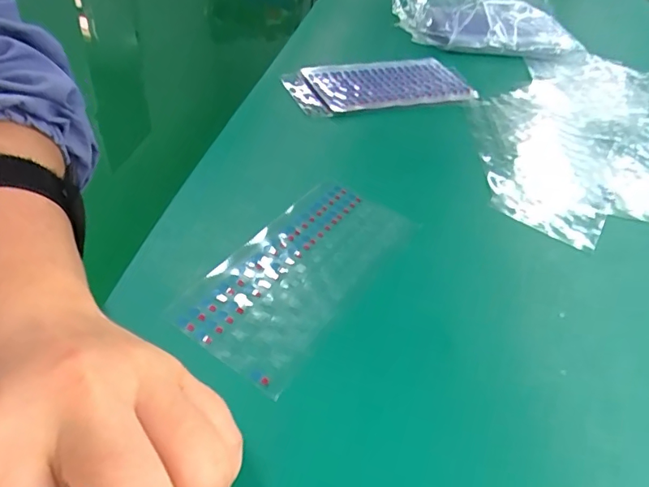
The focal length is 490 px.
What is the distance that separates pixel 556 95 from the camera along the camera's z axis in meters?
0.421

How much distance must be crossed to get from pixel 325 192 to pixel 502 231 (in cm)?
10.4

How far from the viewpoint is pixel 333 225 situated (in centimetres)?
26.6

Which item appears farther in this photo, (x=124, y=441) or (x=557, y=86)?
(x=557, y=86)

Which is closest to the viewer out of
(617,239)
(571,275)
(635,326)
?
(635,326)

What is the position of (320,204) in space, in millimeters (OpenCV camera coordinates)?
(-2, -22, 275)

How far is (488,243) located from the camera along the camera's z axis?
0.268 meters

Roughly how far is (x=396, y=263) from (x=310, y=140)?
4.41 inches

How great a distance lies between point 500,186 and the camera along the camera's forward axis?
31.2cm

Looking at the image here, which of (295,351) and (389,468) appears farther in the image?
(295,351)

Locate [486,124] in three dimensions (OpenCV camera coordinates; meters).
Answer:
(0.123, -0.090, 0.370)

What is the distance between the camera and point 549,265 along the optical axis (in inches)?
10.60

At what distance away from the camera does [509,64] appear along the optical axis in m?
0.466

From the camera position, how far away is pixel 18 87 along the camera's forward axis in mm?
225

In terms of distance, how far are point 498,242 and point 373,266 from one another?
76 mm

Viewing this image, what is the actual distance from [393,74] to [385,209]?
16.8 cm

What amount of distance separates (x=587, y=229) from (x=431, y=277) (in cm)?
11.7

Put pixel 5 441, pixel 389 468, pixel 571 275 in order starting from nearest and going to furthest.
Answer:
pixel 5 441 → pixel 389 468 → pixel 571 275

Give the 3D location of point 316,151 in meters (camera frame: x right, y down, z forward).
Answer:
(-0.005, -0.059, 0.312)

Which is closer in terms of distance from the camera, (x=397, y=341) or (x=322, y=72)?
(x=397, y=341)

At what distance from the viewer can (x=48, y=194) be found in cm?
21.5

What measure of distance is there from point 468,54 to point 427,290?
30.4 centimetres

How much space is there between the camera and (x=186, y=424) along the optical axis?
131 mm
